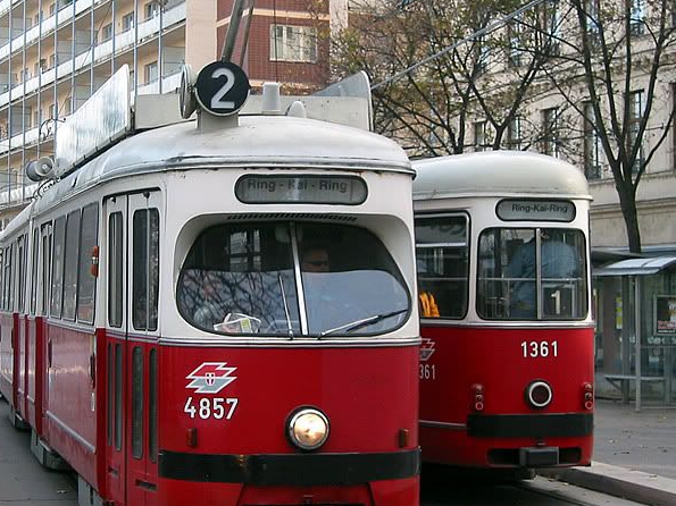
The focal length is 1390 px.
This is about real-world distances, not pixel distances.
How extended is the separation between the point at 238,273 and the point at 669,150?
92.8ft

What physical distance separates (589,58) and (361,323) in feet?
64.3

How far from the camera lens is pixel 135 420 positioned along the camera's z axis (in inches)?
353

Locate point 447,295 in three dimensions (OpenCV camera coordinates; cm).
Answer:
(97, 38, 1246)

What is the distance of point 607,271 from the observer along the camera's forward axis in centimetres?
2298

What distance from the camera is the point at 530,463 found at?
1174cm

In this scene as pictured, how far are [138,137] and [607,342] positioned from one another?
50.3ft

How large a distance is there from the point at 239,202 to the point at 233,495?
1.78 m

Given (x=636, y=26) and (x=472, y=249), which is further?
(x=636, y=26)

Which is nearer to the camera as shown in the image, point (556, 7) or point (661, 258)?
point (661, 258)

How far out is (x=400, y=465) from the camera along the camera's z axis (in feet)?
28.1

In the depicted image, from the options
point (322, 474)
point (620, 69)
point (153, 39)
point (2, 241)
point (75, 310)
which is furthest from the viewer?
point (153, 39)

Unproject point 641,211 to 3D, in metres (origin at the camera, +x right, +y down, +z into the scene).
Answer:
(7.82, -1.07, 36.23)

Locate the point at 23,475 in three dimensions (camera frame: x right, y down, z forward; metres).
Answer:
(-3.31, 2.35, 14.53)

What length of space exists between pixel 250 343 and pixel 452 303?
14.1 ft

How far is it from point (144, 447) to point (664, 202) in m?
28.4

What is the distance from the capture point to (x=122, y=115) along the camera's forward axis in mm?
10444

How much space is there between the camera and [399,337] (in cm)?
867

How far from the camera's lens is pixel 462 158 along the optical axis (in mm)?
12550

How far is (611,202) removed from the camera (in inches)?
1495

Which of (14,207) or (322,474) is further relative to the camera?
(14,207)

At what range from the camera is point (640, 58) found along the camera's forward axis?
111ft

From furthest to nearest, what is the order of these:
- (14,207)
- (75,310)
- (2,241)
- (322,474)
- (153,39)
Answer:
(14,207)
(153,39)
(2,241)
(75,310)
(322,474)
